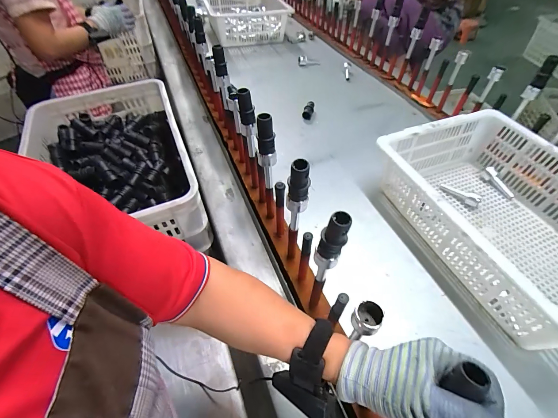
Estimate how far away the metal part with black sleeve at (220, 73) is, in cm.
67.8
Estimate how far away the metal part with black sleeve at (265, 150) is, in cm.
49.2
